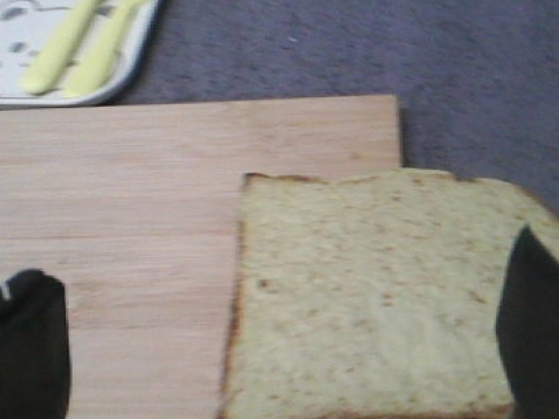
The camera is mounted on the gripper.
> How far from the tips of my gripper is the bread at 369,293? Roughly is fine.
0.17 metres in a straight line.
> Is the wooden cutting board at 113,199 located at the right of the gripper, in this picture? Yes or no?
No
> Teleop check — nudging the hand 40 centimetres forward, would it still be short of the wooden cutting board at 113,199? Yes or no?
No
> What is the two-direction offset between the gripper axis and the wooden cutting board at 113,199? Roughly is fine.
Move 0.08 metres left and 0.08 metres down.
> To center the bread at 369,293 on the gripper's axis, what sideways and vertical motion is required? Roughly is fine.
It's 0.04 metres right and 0.09 metres down.
